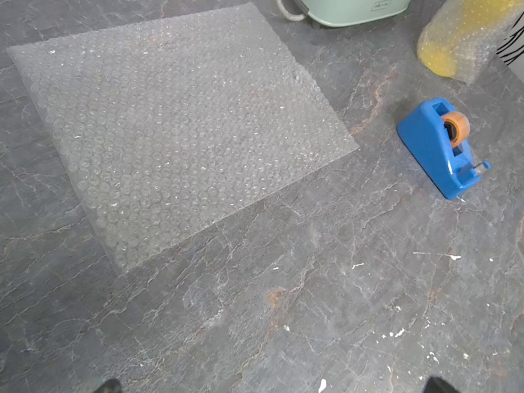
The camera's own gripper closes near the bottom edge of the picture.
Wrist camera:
### The bubble wrap sheet @ <189, 119> — left of the gripper or not? Answer in JSON.
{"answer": true}

### Figure out if the end effector must move up or down in its own image frame to point at the bubble wrap sheet @ <189, 119>. Answer in JSON.
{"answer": "up"}

### From the tips of the fingers, how far forward along the approach axis is the bubble wrap sheet @ <189, 119>? In m, please. Answer in JSON.
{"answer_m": 0.289}

